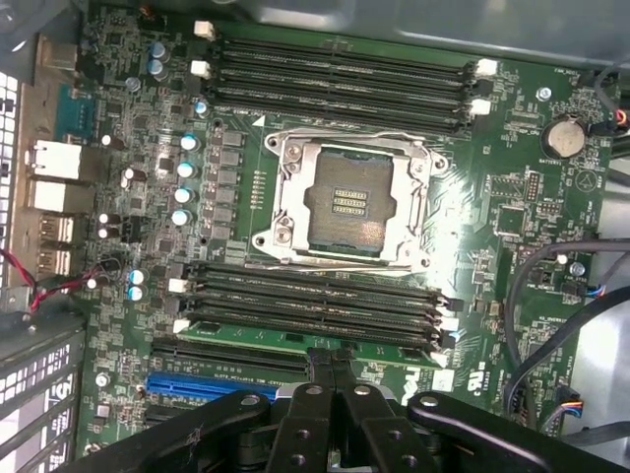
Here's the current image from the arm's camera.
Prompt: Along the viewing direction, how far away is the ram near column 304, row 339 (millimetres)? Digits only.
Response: 214

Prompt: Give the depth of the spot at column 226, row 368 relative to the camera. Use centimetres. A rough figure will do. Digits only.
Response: 23

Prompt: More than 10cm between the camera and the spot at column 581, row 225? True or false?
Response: true

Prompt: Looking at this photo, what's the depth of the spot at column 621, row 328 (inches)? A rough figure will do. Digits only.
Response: 9

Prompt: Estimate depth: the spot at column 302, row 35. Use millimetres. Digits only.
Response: 213

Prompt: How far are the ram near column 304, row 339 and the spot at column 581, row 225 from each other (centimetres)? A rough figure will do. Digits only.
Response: 17

